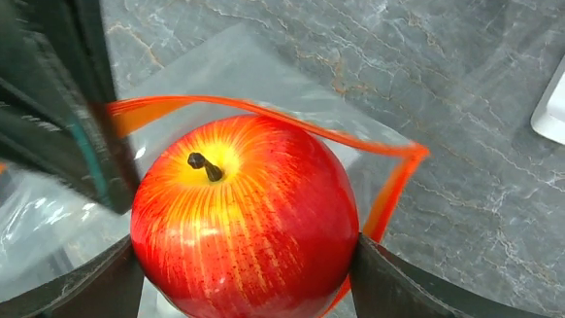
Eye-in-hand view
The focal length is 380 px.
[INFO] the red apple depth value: 11.4 cm
